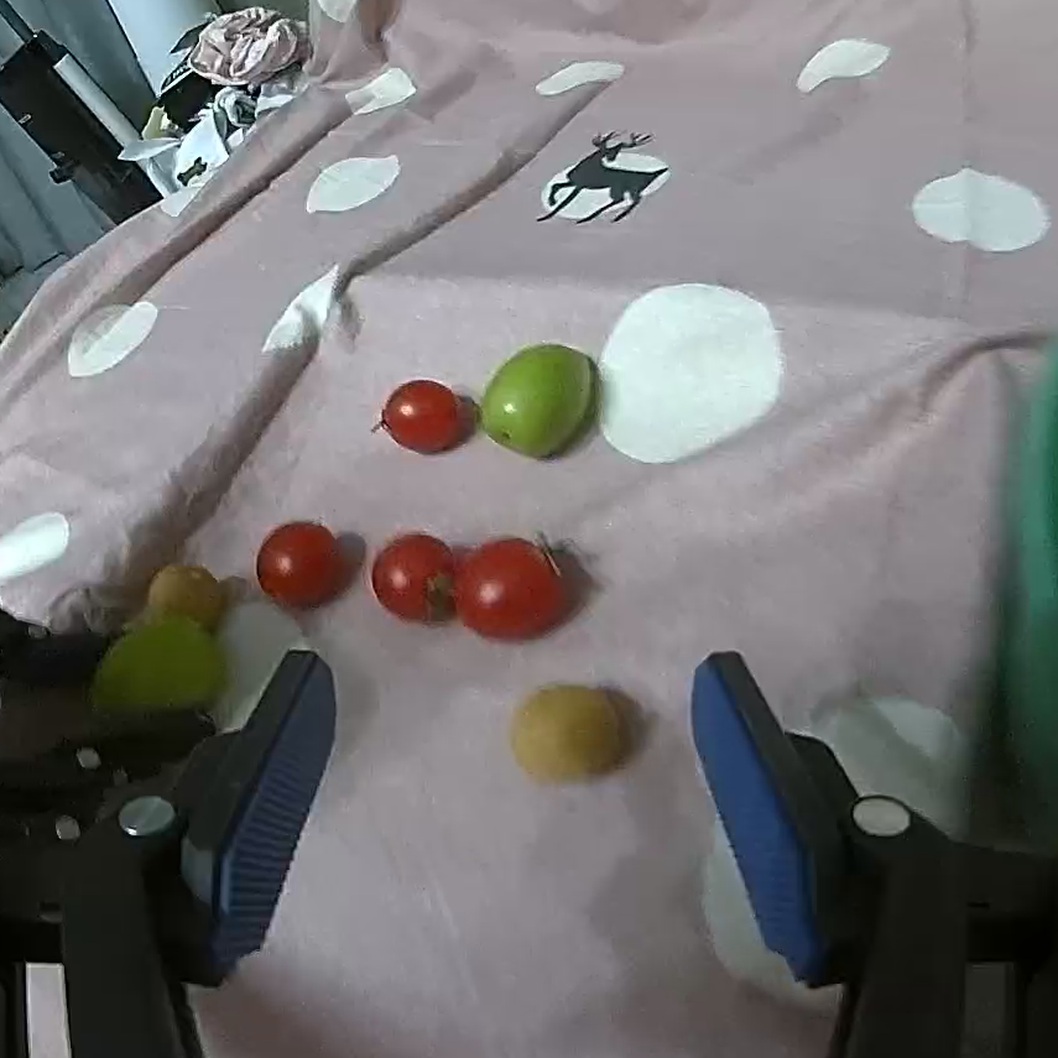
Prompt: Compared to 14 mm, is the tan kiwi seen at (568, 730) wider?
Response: yes

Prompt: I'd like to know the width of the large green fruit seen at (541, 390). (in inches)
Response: About 1.4 in.

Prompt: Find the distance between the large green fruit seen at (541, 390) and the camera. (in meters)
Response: That's 0.259 m.

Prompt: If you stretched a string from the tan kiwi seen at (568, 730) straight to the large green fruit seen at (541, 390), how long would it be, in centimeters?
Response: 12.2 cm

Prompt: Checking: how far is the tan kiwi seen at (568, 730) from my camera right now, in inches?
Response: I'd estimate 7.0 in.

